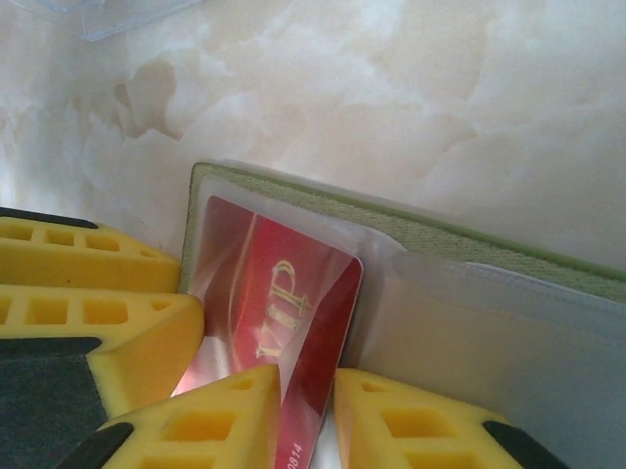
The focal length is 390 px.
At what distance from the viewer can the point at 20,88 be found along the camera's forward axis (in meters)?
0.204

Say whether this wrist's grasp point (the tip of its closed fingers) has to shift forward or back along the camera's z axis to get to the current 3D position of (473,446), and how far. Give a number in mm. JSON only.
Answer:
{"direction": "back", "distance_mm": 36}

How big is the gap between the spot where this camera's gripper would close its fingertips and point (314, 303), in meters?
0.019

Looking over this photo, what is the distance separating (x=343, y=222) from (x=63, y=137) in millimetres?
158

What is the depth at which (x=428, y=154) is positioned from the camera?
0.081m

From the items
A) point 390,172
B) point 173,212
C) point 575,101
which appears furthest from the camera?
point 173,212

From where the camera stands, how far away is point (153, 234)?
5.67 inches

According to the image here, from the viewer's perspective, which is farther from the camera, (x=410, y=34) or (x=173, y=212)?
(x=173, y=212)

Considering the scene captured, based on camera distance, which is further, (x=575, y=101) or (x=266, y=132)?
(x=266, y=132)

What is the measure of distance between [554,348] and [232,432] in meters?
0.059

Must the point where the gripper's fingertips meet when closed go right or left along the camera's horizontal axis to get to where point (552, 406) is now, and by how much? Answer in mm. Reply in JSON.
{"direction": "right", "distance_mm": 44}

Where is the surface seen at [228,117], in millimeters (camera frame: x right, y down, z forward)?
(-25, -36, 115)

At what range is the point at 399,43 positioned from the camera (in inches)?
3.24

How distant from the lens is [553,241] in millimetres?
69

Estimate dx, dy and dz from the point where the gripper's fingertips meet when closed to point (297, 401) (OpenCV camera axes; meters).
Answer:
(-0.005, 0.007, 0.006)

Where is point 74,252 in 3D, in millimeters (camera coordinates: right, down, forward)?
(-71, 4, 114)

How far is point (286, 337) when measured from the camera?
100 millimetres

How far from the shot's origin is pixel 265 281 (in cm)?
10.4

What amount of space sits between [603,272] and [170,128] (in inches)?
4.97

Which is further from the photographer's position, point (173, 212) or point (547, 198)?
point (173, 212)

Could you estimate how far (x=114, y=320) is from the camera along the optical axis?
0.100 meters

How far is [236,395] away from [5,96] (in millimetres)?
242

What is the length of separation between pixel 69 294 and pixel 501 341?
99 millimetres

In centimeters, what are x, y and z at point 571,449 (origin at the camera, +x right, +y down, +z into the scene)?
(4.7, 3.9, 6.9)

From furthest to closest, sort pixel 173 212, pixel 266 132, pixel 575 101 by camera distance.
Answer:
pixel 173 212 > pixel 266 132 > pixel 575 101

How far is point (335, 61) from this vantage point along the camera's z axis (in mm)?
91

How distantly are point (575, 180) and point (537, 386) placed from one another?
39 mm
